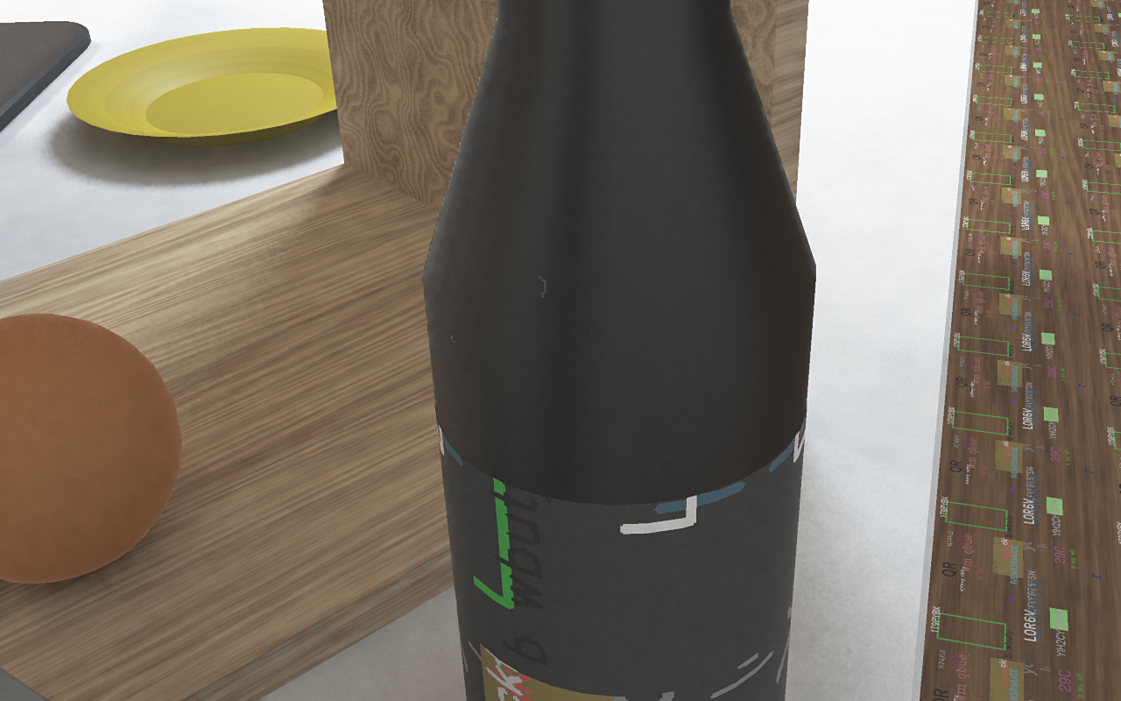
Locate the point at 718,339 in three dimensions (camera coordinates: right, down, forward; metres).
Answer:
(0.021, -0.001, 0.173)

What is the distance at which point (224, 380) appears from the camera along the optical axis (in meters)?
0.407

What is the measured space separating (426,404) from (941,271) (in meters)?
0.207

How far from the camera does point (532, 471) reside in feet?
0.605

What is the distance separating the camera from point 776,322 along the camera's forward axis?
0.585 feet

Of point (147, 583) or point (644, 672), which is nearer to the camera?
point (644, 672)

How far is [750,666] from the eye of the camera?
0.692 feet

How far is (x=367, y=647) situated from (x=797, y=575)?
113mm

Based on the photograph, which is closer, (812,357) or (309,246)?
(812,357)

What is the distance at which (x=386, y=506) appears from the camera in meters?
0.349

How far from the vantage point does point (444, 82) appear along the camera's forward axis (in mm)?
470

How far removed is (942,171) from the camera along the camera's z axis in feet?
1.815

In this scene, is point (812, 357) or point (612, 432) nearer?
point (612, 432)

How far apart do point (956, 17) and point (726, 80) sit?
24.29 inches

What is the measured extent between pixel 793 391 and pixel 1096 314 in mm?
1572

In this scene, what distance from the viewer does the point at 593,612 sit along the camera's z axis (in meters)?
0.195

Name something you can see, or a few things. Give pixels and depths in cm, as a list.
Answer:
- plate (212, 87): 66.7 cm

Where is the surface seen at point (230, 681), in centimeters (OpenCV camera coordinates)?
(-7.7, 7.7, 30.0)
